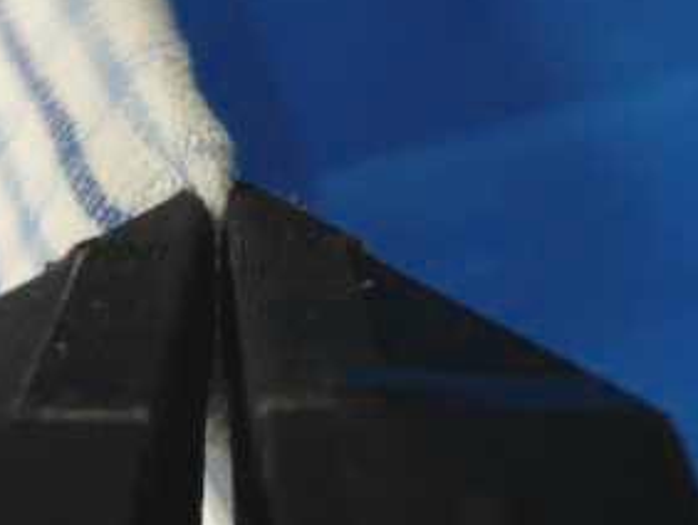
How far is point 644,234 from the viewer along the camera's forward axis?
0.266 m

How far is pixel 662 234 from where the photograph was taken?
0.873 feet

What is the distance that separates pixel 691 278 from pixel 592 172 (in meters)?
0.023

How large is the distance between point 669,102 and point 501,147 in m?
0.029

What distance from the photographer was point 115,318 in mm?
106

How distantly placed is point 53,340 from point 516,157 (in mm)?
176

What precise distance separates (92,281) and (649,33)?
0.576 feet

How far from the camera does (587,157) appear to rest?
268 millimetres

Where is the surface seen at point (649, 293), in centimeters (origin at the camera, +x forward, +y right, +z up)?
(26.4, 4.8, -0.5)

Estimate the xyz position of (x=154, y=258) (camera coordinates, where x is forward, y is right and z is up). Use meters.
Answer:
(0.124, -0.015, 0.000)

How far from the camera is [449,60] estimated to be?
271 mm

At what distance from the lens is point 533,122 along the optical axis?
0.884 feet

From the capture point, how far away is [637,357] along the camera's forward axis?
0.263 meters

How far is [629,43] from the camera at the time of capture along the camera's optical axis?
272 millimetres

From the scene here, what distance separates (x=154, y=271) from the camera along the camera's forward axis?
11.9 centimetres

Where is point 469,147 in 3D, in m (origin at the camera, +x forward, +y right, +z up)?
(0.269, 0.020, 0.019)
